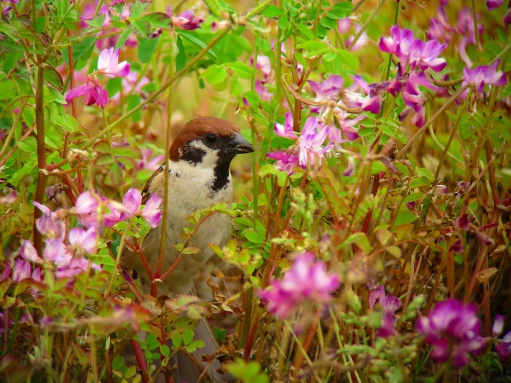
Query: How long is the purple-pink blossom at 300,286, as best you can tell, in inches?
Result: It's about 0.9in long.
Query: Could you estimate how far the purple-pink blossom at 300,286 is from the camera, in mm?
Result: 270mm, roughly.
